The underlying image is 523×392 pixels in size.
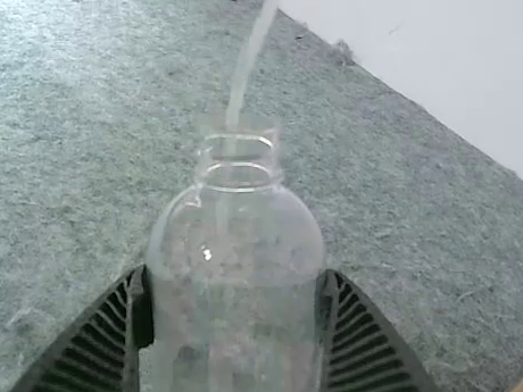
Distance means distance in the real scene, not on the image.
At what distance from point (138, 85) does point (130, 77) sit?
1.1 cm

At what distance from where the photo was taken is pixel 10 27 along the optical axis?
0.39 metres

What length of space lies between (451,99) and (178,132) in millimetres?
243

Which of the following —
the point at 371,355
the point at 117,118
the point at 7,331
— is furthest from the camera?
the point at 117,118

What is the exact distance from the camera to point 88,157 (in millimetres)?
314

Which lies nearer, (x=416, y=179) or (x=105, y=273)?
(x=105, y=273)

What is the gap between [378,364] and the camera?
0.306ft

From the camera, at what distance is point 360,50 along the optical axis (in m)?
0.49

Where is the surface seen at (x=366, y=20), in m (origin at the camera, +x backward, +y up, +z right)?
(-0.476, 0.164, 0.098)

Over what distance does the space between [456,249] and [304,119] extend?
147 mm

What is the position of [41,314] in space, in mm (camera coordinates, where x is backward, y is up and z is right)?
(-237, -54, -101)

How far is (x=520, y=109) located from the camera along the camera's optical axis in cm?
40.3

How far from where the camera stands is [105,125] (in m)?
0.34

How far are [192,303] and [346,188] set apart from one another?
0.24 meters

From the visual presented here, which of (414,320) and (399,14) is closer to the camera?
(414,320)

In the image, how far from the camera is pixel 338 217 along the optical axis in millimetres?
330

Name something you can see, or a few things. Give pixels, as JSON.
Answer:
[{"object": "bottle", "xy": [235, 272]}]

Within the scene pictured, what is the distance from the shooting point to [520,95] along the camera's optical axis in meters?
0.40
